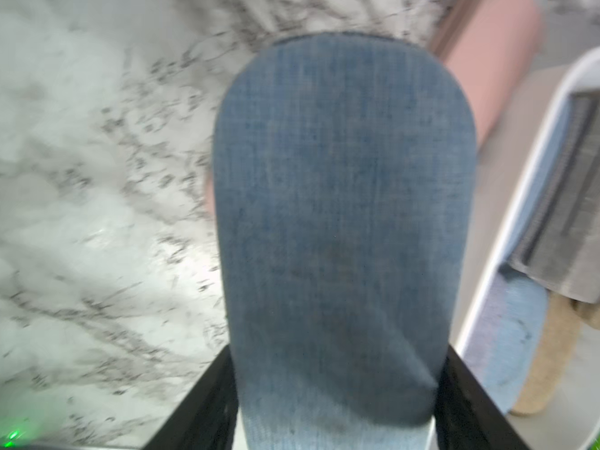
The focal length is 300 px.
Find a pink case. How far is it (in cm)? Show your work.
Position in the image: (486, 39)
Edges: (441, 23), (524, 74)
Span in the image = sqrt((524 - 441)**2 + (74 - 23)**2) = 97 px
Real span ~ 7.2 cm
Distance = focal length * real span / span in the image = 300 * 7.2 / 97 = 22.3 cm
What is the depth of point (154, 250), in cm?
20.8
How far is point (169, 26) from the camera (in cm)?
18.0
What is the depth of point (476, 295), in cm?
21.1
